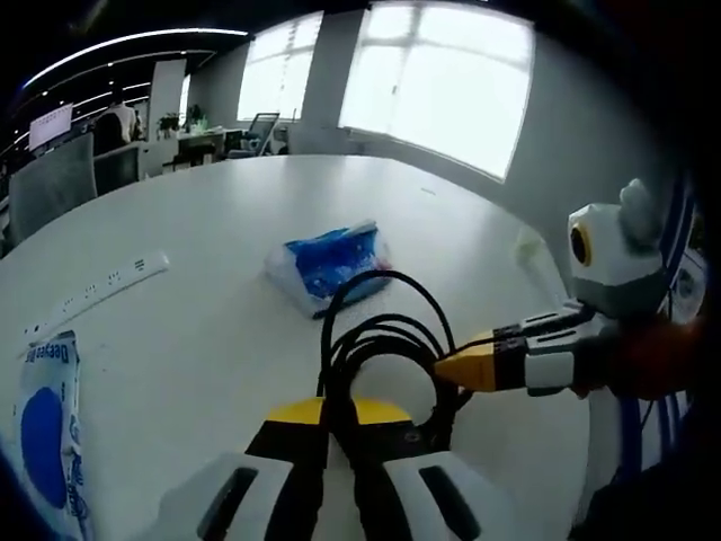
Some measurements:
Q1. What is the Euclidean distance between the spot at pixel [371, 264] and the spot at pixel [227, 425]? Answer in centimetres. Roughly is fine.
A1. Straight-line distance, the spot at pixel [371, 264] to the spot at pixel [227, 425]: 22 cm.

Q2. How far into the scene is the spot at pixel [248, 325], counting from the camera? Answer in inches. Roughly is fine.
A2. The z-distance from the camera to the spot at pixel [248, 325] is 8 in.

